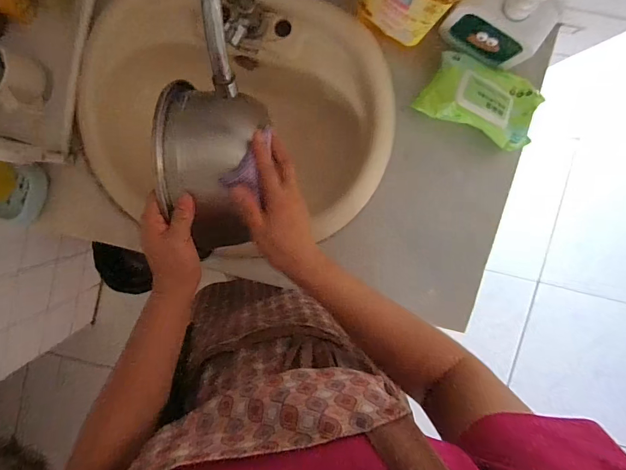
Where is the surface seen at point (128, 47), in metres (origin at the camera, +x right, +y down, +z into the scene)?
(-0.312, -0.318, 0.582)

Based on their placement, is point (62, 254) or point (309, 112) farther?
point (62, 254)

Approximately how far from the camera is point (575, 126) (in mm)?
1467

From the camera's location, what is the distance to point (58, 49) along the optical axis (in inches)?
22.07

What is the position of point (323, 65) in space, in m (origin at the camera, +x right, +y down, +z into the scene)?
(0.015, -0.273, 0.579)

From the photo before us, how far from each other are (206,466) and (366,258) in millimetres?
433

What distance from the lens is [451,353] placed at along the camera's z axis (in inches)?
16.22

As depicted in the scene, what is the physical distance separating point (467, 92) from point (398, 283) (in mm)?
312

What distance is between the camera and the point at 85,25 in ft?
1.744

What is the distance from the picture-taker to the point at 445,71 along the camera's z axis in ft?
1.827

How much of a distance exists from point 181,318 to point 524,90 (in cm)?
57.9

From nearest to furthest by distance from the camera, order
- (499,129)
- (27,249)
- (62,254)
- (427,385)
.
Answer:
(427,385), (499,129), (27,249), (62,254)

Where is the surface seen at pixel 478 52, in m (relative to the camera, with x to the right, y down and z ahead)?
(0.256, -0.286, 0.582)

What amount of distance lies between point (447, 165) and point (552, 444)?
1.375 ft

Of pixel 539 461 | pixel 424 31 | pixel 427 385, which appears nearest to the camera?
pixel 539 461

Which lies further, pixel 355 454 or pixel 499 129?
pixel 499 129

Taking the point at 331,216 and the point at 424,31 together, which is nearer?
the point at 424,31

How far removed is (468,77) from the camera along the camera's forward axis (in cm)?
54.3

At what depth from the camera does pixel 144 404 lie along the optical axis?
1.202ft

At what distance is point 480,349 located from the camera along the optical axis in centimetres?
152.5

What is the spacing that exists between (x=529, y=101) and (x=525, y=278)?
0.918 m

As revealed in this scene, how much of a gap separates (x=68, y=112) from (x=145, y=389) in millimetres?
471

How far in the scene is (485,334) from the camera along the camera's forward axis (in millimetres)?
1504
